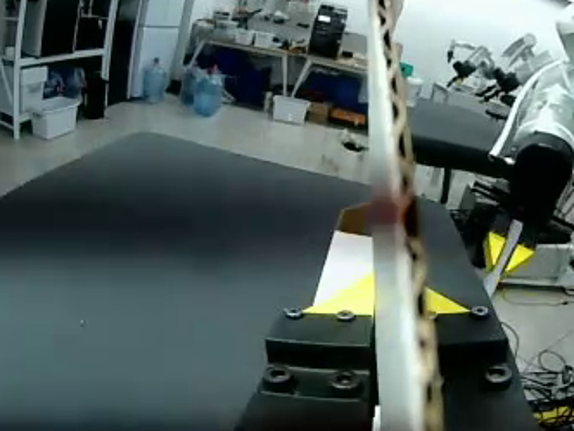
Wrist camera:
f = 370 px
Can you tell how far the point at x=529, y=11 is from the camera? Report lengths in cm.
362

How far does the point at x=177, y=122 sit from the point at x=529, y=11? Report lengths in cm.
477

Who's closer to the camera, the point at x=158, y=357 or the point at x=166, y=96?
point at x=158, y=357

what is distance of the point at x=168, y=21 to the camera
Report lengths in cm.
379

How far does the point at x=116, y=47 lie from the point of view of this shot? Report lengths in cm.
328

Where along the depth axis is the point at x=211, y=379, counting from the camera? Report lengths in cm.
28

